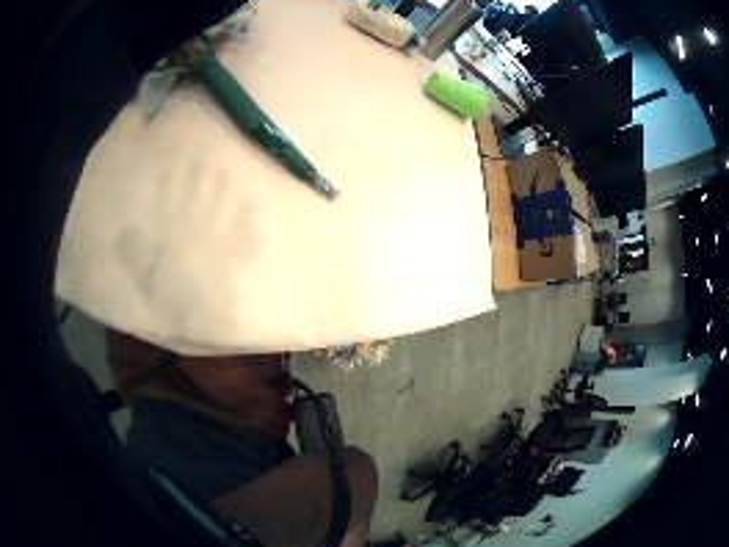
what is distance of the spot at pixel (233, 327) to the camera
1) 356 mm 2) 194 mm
2) 194 mm
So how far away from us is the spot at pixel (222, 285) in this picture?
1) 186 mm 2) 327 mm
1) 186 mm
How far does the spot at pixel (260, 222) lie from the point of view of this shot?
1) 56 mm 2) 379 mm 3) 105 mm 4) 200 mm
4) 200 mm
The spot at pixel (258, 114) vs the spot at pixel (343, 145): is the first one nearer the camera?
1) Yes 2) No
1) Yes
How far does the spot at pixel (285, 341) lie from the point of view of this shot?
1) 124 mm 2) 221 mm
2) 221 mm
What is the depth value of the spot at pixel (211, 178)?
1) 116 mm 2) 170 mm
2) 170 mm
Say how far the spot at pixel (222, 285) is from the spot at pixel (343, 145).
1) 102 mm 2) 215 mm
2) 215 mm
